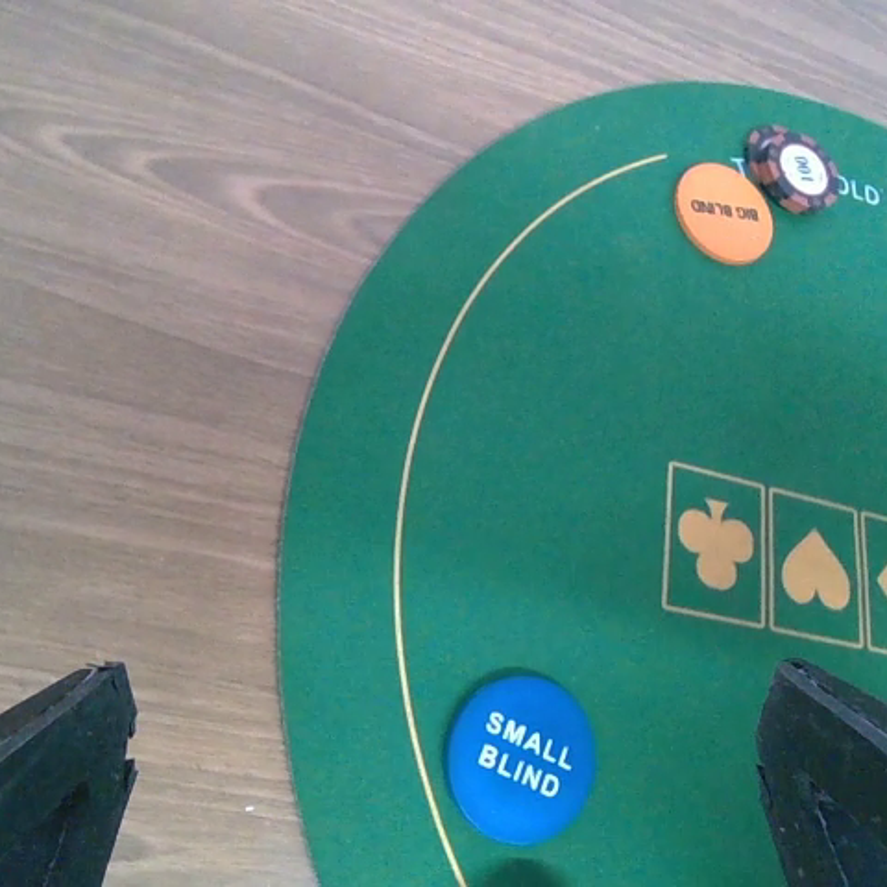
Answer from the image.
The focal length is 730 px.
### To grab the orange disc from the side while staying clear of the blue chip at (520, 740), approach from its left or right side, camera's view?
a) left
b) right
b

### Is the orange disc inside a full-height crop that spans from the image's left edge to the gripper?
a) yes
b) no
b

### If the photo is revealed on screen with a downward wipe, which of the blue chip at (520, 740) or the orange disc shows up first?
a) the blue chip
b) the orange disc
b

